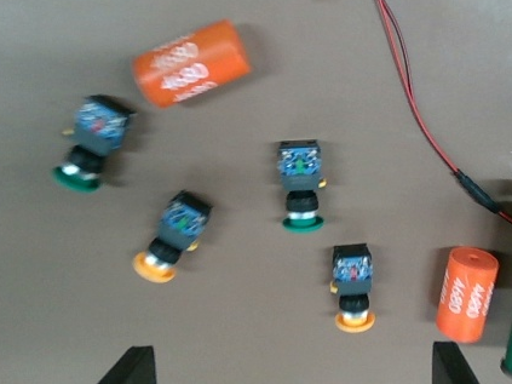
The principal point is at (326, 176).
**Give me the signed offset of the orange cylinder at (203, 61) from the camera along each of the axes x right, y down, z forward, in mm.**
[-93, -87, 355]

